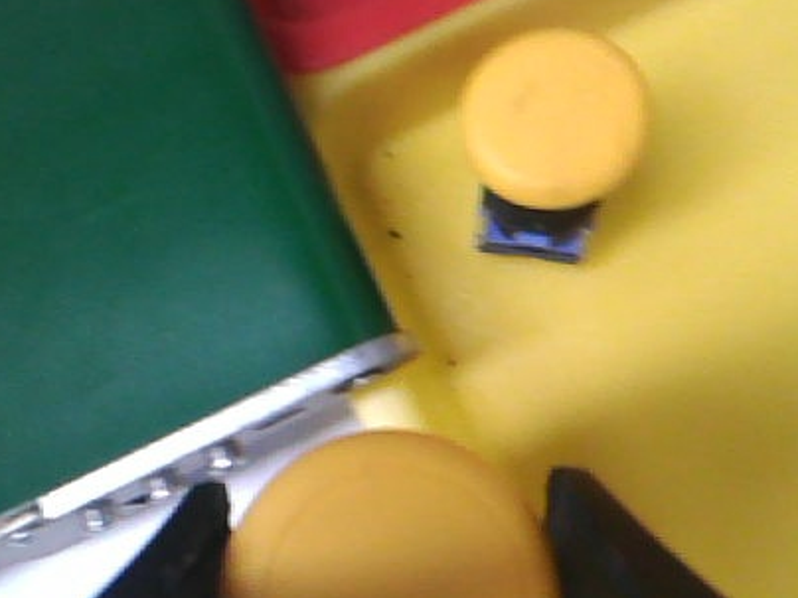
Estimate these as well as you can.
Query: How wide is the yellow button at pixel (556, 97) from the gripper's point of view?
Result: 37 mm
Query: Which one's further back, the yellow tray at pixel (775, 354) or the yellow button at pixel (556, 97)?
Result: The yellow tray
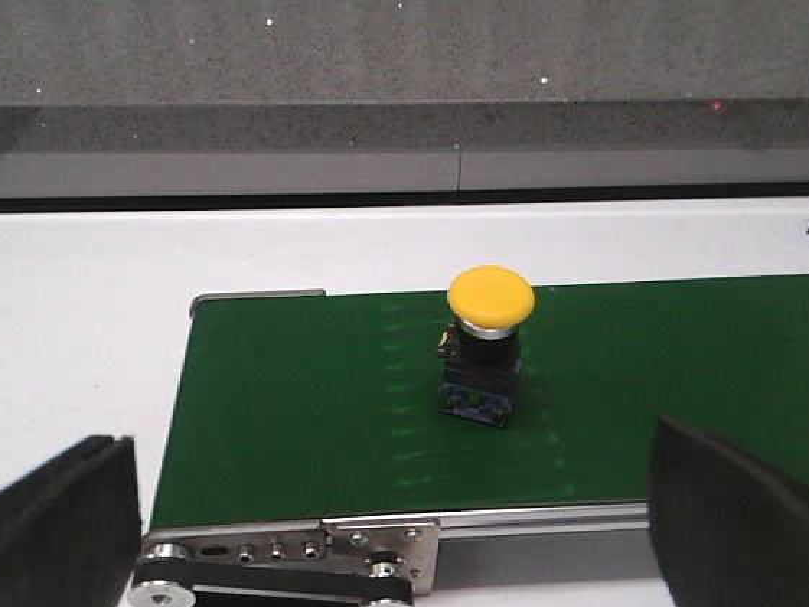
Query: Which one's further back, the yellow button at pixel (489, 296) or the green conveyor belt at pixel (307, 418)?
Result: The green conveyor belt
